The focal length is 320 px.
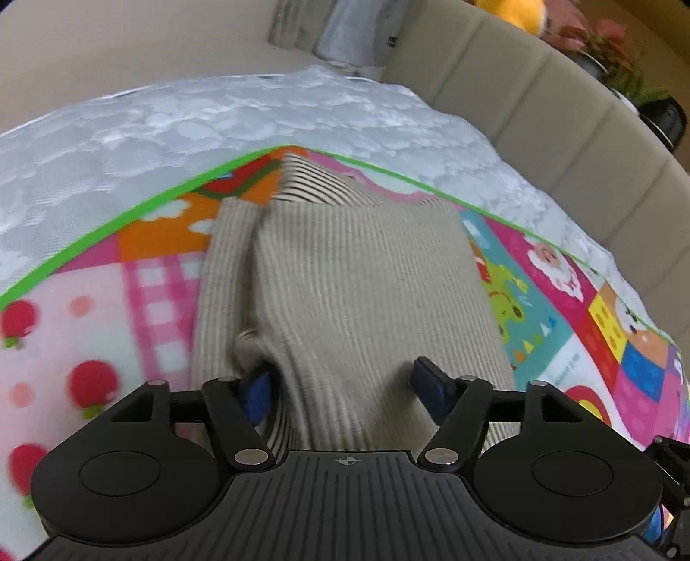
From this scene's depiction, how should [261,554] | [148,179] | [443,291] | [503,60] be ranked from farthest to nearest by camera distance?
[503,60]
[148,179]
[443,291]
[261,554]

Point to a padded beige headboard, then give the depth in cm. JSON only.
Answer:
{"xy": [538, 111], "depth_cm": 57.1}

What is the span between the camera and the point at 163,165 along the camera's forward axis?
0.243 meters

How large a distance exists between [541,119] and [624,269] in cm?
41.6

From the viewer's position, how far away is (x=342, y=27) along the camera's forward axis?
110.5 cm

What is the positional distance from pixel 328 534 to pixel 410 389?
10.2 centimetres

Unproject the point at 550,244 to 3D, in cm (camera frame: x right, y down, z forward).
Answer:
(31.5, -6.4, 42.5)

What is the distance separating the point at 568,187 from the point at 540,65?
0.989 ft

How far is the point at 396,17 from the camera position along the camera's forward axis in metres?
1.095

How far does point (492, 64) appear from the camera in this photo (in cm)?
58.4

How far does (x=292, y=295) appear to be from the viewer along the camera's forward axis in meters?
0.143

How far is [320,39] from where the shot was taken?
1.178m

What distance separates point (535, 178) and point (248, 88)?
25.41 inches

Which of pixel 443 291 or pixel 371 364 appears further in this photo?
pixel 443 291

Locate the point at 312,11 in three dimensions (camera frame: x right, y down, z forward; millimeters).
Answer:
(-155, -1250, 1067)

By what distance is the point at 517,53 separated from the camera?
534 millimetres

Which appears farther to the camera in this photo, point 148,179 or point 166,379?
point 148,179

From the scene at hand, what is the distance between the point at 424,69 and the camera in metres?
0.687
